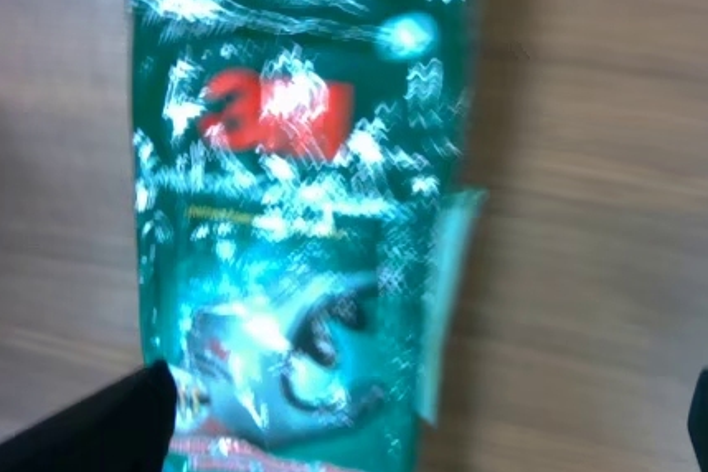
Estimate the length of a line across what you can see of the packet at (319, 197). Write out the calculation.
Real size ≈ 12.1 cm
Edges: (137, 197), (441, 197)
Size in the image = 441 − 137 = 304 px
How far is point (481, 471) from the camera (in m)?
0.276
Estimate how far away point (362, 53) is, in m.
0.191
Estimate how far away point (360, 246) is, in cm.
20.2
